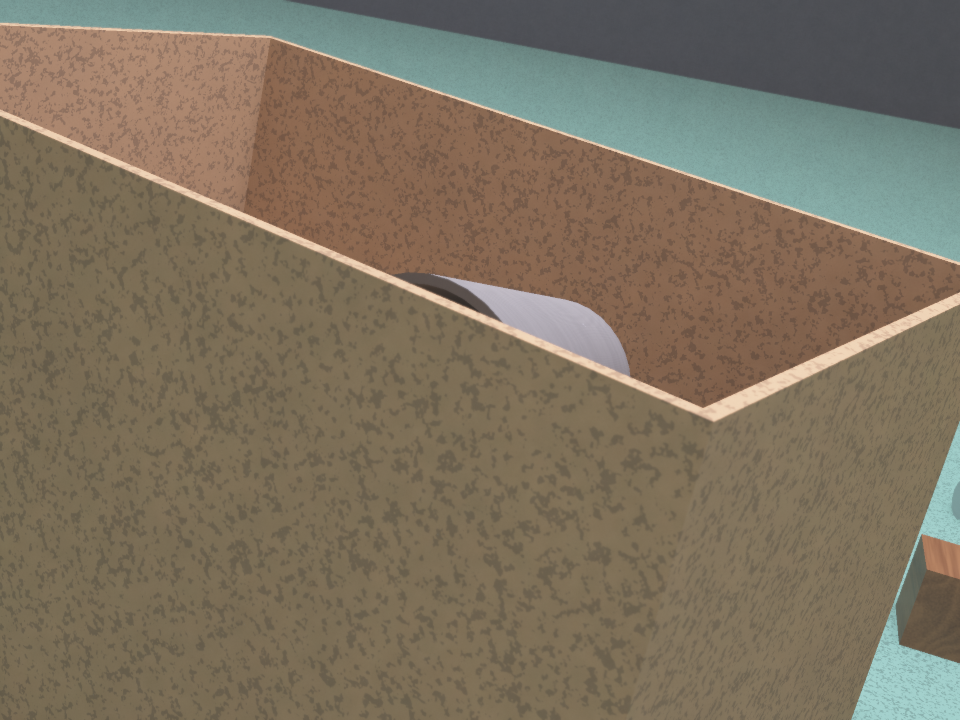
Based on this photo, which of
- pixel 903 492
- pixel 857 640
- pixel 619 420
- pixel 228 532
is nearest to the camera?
pixel 619 420

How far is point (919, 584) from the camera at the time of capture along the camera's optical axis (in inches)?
26.32

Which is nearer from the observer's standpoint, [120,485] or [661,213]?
[120,485]

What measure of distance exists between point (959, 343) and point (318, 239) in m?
0.333

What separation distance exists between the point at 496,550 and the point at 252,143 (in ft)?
1.371

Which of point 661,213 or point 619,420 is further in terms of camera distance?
point 661,213

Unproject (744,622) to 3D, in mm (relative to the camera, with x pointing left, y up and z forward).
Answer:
(-72, -71, 357)

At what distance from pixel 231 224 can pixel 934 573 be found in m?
0.451

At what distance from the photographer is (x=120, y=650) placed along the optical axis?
1.330 feet

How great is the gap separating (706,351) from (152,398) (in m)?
0.262

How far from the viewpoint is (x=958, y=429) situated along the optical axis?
1.028 m

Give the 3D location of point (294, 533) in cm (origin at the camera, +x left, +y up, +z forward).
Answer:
(5.0, -4.7, 35.4)

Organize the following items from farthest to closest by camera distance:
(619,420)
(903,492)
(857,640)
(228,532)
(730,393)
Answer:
(730,393) > (857,640) > (903,492) > (228,532) > (619,420)

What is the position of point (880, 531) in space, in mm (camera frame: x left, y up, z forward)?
(-140, -60, 461)

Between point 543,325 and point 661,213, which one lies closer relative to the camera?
point 543,325

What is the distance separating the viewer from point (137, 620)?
39.8 centimetres

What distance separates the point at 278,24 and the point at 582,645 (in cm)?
223.8

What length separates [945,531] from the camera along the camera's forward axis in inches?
32.66

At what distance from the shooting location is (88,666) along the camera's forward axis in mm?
416

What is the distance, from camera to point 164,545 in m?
0.386

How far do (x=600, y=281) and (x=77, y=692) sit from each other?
0.918ft

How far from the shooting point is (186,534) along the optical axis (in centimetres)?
37.9

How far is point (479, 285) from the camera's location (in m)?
0.368
